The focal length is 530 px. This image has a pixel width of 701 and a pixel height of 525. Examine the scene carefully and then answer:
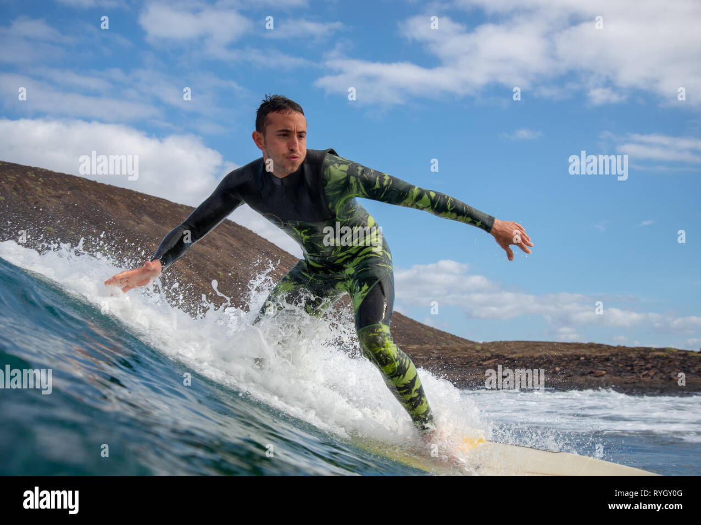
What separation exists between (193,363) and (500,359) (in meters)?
13.2

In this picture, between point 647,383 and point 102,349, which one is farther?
point 647,383

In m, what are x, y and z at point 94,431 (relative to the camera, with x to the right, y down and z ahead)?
(-0.88, 0.58, 1.83)

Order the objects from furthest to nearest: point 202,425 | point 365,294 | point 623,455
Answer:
point 623,455, point 365,294, point 202,425

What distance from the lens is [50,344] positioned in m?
2.86

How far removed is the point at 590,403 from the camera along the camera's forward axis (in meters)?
9.52

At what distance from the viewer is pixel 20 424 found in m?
1.72

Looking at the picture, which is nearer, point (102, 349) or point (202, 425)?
point (202, 425)

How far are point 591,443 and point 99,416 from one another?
5325 millimetres

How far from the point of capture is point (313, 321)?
4462 mm

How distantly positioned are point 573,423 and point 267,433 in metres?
5.76

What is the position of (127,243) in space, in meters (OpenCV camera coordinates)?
(-7.93, -0.69, 19.00)

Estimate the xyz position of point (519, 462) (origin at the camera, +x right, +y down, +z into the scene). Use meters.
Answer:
(1.28, 1.51, 4.03)

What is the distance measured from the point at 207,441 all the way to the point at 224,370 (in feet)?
6.32

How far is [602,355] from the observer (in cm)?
1474

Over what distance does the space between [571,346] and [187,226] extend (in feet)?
54.5

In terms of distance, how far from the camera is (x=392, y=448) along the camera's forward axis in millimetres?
3708

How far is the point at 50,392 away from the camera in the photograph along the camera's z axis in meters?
2.07

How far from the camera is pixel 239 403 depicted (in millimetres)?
3235

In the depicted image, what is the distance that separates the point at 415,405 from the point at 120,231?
18559 mm

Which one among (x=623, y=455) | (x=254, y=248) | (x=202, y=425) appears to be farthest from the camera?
(x=254, y=248)

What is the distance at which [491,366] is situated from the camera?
15.0 m

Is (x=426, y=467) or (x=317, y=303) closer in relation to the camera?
(x=426, y=467)
